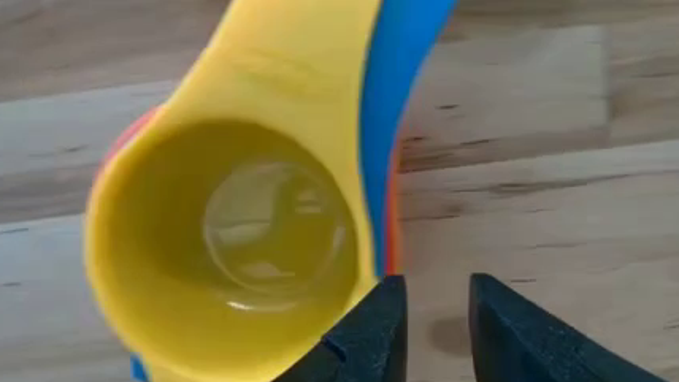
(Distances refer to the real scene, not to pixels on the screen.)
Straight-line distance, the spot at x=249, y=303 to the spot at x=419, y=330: 3 inches.
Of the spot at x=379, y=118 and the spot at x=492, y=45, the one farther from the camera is the spot at x=492, y=45.
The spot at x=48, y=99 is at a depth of 8 inches.
